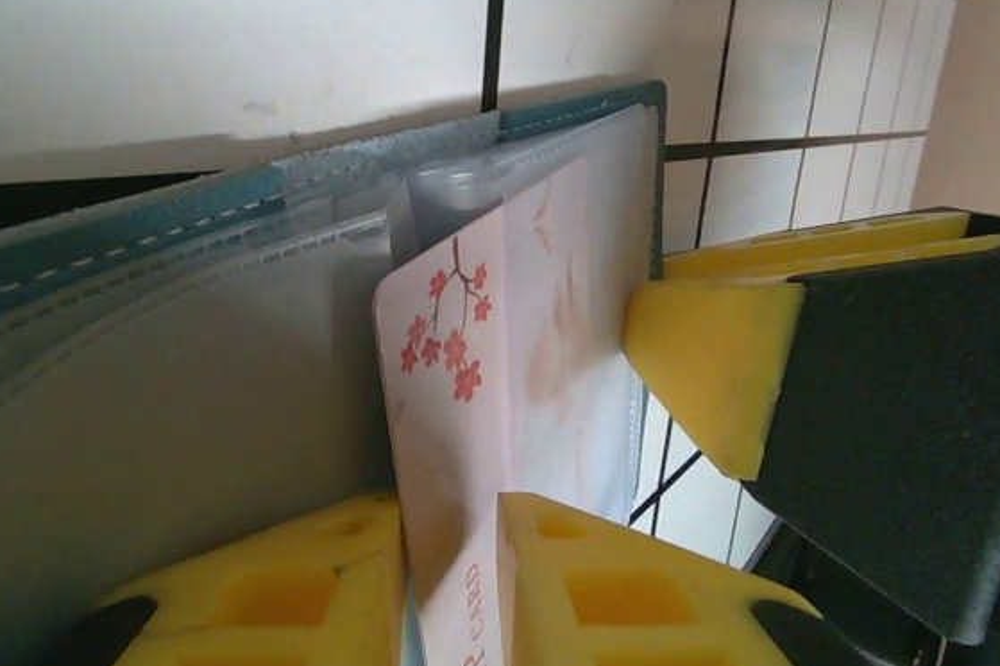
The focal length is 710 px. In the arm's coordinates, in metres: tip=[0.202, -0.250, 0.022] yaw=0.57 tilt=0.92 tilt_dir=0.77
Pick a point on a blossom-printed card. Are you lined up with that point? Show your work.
Blossom-printed card: pixel (482, 326)
Spot straight below the gripper: (450, 525)
Error right in the picture ~ 0.008 m
Error up in the picture ~ 0.026 m
Picture right, in the arm's axes = (cos(yaw), sin(yaw)) = (cos(0.57), sin(0.57)) = (0.842, 0.540)
Picture up, in the arm's axes = (-sin(yaw), cos(yaw)) = (-0.540, 0.842)
Move = error right * picture right + error up * picture up = 0.008 * (0.842, 0.540) + 0.026 * (-0.540, 0.842) = (-0.007, 0.026) m
Goal = tip + move = (0.202, -0.250) + (-0.007, 0.026) = (0.195, -0.224) m
Distance to move = sqrt((-0.007)**2 + 0.026**2) = 0.027 m
Lined up (within 0.02 m)? 0.027 >= 0.02, so no
